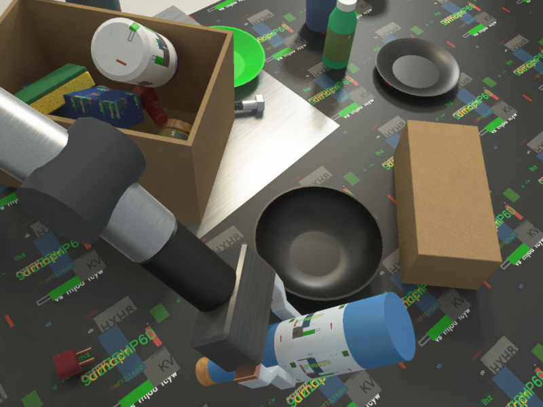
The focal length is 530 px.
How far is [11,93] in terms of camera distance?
0.731 meters

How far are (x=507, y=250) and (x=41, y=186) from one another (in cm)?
61.9

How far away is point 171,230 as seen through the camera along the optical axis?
0.399 m

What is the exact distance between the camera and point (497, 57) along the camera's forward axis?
946 millimetres

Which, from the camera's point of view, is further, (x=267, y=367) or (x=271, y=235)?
(x=271, y=235)

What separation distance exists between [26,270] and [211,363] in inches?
11.48

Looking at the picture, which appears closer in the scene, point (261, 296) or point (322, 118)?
point (261, 296)

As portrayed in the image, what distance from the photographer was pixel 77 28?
73.3 centimetres

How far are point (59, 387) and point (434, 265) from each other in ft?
1.520

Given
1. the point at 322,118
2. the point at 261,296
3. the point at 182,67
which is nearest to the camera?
the point at 261,296

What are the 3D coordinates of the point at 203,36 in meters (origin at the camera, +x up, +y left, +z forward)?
(0.222, 0.090, 0.701)

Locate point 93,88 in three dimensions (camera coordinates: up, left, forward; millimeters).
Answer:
(153, 236, 697)

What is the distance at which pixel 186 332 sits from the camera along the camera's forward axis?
642 millimetres

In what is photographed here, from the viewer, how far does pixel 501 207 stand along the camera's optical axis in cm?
76.6

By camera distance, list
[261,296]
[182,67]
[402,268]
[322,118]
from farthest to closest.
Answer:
[322,118] → [182,67] → [402,268] → [261,296]

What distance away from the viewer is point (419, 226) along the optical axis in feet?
2.118

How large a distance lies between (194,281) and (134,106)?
333mm

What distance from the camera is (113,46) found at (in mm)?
596

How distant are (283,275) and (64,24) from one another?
461 millimetres

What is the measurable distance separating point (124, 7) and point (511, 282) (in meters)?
1.718

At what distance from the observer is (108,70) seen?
60.1 cm

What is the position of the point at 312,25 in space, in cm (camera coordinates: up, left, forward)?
(32.3, -7.4, 95.1)

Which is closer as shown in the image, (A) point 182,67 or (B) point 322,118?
(A) point 182,67
